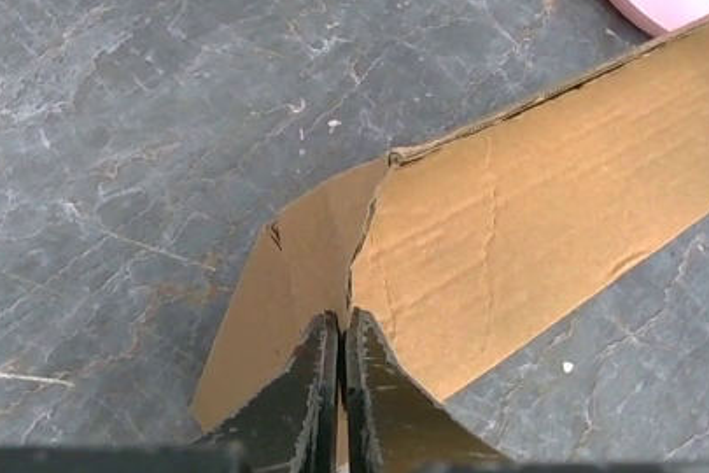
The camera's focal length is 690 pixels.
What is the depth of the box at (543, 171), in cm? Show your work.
True size ≈ 5.8 cm
Edges: (516, 107), (595, 291)
Size in the image = √((595 - 516)² + (291 - 107)²) = 200 px
Distance = focal length × true size / size in the image = 690 × 5.8 / 200 = 20.0 cm
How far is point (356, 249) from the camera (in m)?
0.14
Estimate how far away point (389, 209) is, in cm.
17.6
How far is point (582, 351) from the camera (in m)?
0.42
